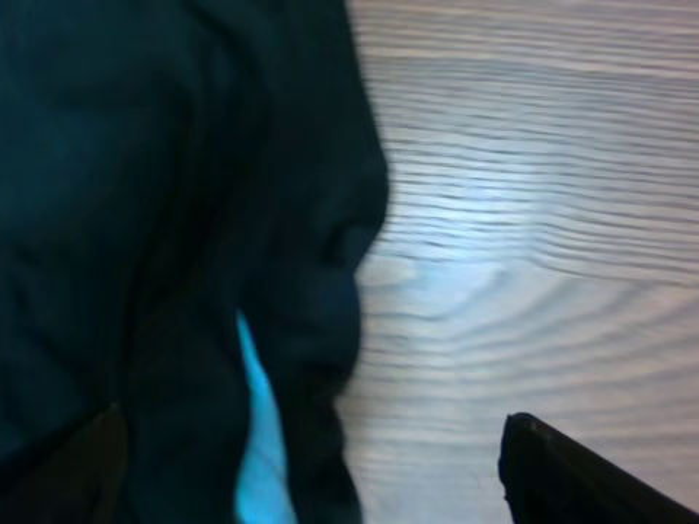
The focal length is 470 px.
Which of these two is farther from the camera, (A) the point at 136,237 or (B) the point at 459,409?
(B) the point at 459,409

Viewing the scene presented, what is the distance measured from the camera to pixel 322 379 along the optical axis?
0.580 ft

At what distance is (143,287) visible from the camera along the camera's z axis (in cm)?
18.3

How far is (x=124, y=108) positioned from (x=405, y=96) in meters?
0.117

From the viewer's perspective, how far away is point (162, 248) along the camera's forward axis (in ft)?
0.596

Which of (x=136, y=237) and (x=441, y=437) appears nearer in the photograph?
(x=136, y=237)

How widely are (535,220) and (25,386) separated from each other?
22.8 centimetres

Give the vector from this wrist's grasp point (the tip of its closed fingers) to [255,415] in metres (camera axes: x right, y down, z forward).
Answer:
(-0.025, 0.019, 0.066)

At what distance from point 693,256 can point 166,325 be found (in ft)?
0.742

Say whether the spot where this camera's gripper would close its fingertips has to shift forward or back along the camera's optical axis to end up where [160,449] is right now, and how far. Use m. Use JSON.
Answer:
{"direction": "forward", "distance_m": 0.067}

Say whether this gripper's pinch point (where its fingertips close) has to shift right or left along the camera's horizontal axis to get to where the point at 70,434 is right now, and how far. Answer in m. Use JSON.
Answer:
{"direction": "left", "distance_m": 0.037}

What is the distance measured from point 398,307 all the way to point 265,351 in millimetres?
70

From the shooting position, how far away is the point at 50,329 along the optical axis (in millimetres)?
184

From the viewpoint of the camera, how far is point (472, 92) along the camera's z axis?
211 millimetres

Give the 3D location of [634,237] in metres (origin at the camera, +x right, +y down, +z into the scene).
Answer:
(0.125, -0.011, 0.217)

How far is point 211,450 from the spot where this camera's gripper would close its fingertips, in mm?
82

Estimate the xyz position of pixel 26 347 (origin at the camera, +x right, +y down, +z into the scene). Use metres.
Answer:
(-0.132, 0.035, 0.184)

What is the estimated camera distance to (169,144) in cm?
18.1

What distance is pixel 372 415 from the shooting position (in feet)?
0.708

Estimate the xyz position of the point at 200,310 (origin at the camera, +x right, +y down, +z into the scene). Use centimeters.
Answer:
(-5.4, 1.8, 16.8)

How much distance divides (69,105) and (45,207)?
4.2 centimetres

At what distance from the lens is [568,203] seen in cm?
21.5

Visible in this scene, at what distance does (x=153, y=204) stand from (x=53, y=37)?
75 millimetres

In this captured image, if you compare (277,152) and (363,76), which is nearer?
(277,152)

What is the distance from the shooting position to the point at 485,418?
218mm
